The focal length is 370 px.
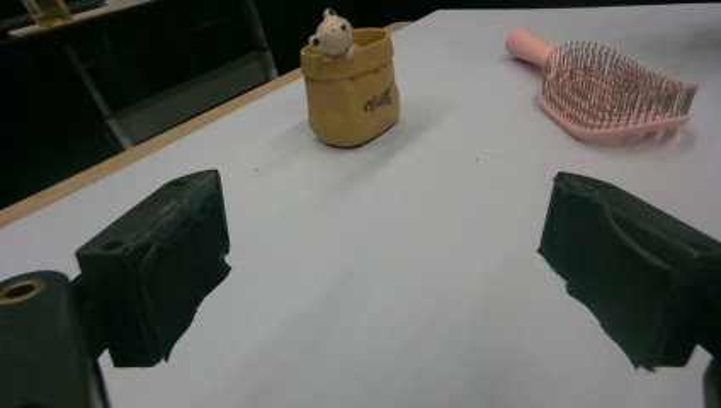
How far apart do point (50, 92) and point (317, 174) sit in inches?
58.44

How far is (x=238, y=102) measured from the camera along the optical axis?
0.508 metres

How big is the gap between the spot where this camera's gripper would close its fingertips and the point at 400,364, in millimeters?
85

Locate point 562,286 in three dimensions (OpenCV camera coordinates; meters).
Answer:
(0.098, 0.040, 0.178)

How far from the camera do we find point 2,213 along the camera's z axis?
359mm

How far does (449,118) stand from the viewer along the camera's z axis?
0.333 meters

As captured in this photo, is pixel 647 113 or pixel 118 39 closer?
pixel 647 113

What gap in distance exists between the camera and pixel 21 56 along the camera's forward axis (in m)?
0.811

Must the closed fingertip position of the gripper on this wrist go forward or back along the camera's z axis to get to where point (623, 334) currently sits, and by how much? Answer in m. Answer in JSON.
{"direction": "back", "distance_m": 0.040}

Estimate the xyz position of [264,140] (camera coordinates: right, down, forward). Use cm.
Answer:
(-9.5, -6.3, 36.6)

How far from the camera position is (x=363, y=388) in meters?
0.156

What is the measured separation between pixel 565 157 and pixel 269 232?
212 mm

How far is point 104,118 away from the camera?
1.407 m

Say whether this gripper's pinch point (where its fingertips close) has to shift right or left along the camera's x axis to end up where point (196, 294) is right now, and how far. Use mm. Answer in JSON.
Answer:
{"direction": "left", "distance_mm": 47}

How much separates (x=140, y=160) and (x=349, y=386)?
0.339 metres

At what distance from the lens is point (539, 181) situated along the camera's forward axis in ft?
0.798

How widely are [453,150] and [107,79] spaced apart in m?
1.629

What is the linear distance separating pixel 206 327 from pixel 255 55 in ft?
6.105

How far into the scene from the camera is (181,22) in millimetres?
1576

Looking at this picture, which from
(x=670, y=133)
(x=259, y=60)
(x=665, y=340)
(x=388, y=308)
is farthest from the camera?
(x=259, y=60)

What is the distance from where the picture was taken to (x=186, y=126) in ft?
1.545

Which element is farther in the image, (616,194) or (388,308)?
(388,308)

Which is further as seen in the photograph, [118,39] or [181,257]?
[118,39]

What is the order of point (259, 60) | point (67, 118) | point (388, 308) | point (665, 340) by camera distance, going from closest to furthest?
point (665, 340), point (388, 308), point (67, 118), point (259, 60)

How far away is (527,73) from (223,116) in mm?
364

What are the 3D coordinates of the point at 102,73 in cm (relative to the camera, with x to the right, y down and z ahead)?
(-99.9, -50.6, 141.9)

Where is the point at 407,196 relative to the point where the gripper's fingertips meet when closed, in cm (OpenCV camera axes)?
(2.2, -0.7, 14.4)
